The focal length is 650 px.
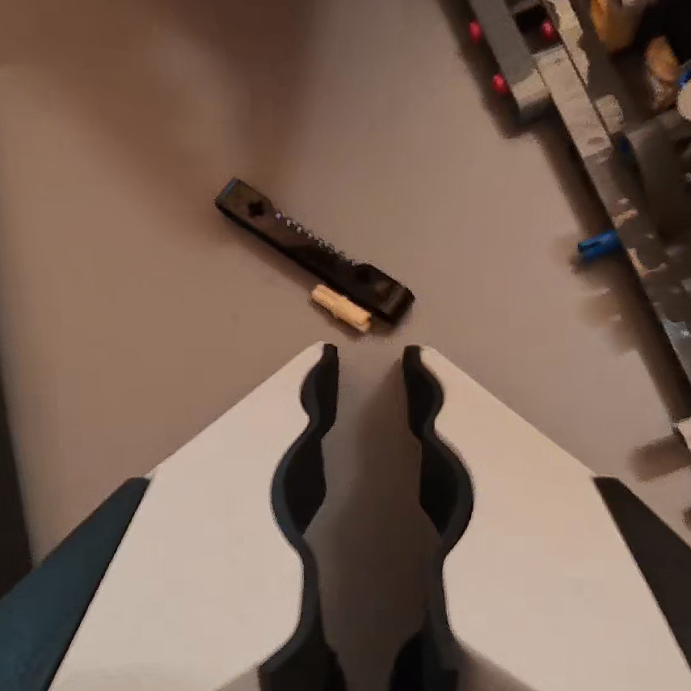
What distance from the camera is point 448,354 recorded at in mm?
155

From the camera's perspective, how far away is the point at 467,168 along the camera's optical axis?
0.17m

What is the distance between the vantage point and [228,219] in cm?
17.4

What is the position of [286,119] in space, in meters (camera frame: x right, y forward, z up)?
(-0.015, 0.180, 0.058)

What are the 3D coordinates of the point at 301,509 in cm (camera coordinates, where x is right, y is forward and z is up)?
(-0.7, 10.3, -2.7)

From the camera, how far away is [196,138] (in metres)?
0.18

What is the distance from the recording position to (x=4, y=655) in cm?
6.8

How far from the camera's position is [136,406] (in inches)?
6.41

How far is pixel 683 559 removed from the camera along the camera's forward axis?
0.252 ft

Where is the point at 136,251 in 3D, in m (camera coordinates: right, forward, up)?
(-0.053, 0.175, 0.023)

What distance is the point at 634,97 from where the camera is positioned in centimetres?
16.5

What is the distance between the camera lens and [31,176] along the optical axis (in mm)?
186
